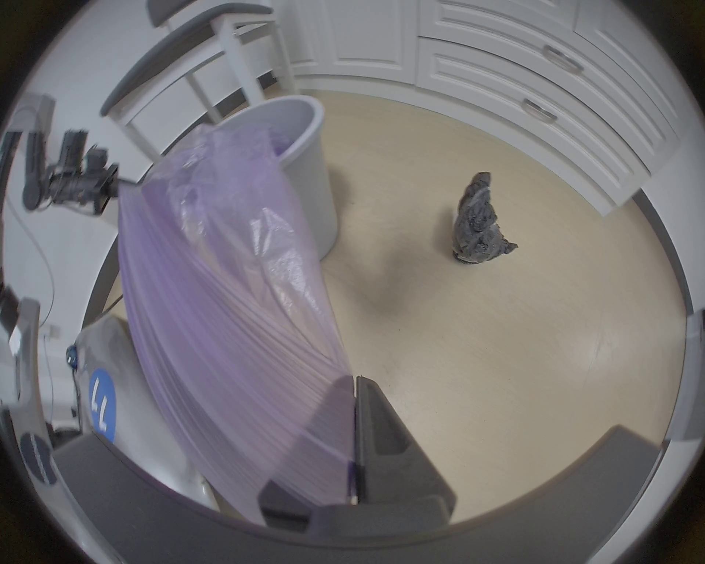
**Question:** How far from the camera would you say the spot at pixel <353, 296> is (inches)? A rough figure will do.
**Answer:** Roughly 14 in.

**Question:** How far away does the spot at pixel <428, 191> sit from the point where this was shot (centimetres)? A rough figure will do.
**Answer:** Roughly 40 cm.

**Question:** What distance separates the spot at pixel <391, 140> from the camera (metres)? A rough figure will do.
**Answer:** Roughly 0.47 m.

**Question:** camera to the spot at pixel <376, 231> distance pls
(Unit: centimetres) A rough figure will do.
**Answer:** Roughly 39 cm.

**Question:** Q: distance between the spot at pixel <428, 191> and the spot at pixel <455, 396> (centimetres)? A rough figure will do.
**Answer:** Roughly 43 cm.

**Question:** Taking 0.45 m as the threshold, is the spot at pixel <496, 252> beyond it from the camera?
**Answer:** No.

